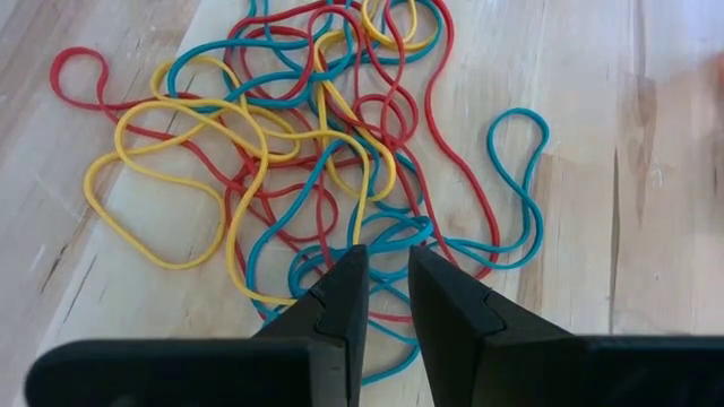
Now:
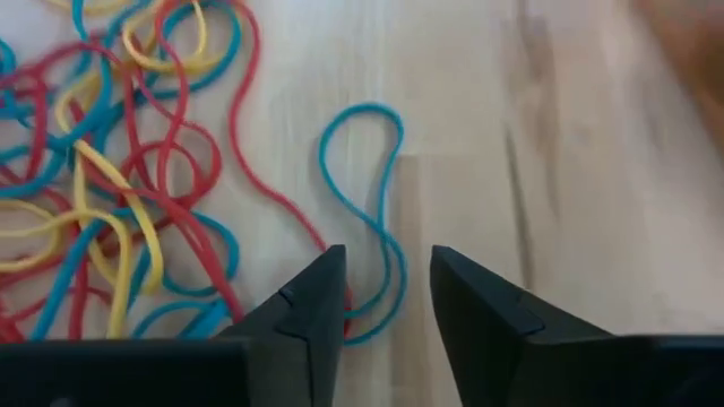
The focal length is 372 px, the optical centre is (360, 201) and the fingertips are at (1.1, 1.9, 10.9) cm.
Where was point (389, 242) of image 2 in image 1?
[530, 206]
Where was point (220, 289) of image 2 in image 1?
[412, 211]
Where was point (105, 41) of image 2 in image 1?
[345, 7]
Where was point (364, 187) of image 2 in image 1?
[515, 167]
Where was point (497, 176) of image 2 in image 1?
[604, 184]
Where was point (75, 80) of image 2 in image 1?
[323, 32]
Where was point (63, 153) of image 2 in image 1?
[310, 85]
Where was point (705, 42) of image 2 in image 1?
out of view
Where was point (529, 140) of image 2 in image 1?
[630, 165]
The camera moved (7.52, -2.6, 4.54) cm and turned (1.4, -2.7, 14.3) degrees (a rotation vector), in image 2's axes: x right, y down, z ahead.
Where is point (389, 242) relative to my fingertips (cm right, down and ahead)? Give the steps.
Same point in image 1: (530, 206)
Lens distortion: small
With the camera's turn undone = (530, 206) rotated by (-1.4, 2.7, -14.3) degrees = (548, 170)
Parallax in x = 548 - 389 = 159 px
Pixels from centre = 548 - 360 = 188 px
Depth = (focal length * move right - pixels from centre * move ahead) / parallax = (372 * 7.52 - 188 * 4.54) / 159 = (2797.44 - 853.52) / 159 = 1943.92 / 159 = 12.2 cm
Right of the camera = (x - centre x) * depth / focal length = (389 - 360) * 12.2 / 372 = 1.0 cm
Down from the camera = (y - centre y) * depth / focal length = (242 - 201) * 12.2 / 372 = 1.3 cm
Offset = (right, down, depth) - fingertips = (1.0, 1.3, 12.2) - (1.1, 1.9, 10.9) = (-0.1, -0.6, 1.3) cm
Between the fingers? maybe
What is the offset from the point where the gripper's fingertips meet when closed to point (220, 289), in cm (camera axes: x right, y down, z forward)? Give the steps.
Same point in image 1: (412, 211)
Lens distortion: small
With the camera's turn undone = (412, 211) rotated by (-1.4, 2.7, -14.3) degrees = (432, 205)
Parallax in x = 432 - 220 = 212 px
Pixels from centre = 432 - 360 = 72 px
Depth = (focal length * move right - pixels from centre * move ahead) / parallax = (372 * 7.52 - 72 * 4.54) / 212 = (2797.44 - 326.88) / 212 = 2470.56 / 212 = 11.7 cm
Right of the camera = (x - centre x) * depth / focal length = (220 - 360) * 11.7 / 372 = -4.4 cm
Down from the camera = (y - centre y) * depth / focal length = (289 - 201) * 11.7 / 372 = 2.8 cm
Offset = (right, down, depth) - fingertips = (-4.4, 2.8, 11.7) - (1.1, 1.9, 10.9) = (-5.5, 0.9, 0.8) cm
Between the fingers? no
